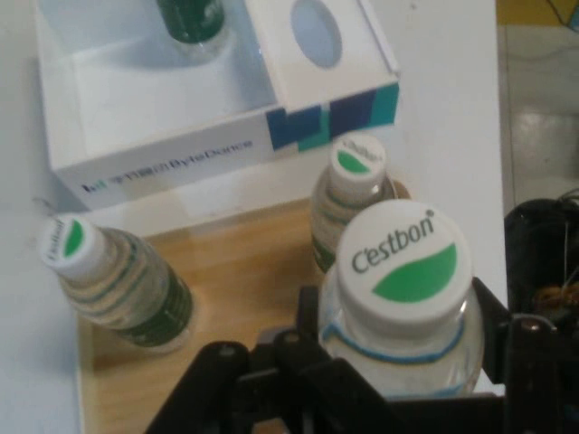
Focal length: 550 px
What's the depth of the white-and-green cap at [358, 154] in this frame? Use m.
0.305 m
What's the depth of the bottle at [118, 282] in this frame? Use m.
0.326 m
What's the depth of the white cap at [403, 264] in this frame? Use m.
0.145 m
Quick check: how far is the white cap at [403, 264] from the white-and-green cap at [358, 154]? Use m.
0.168 m
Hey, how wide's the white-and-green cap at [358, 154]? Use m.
0.031 m
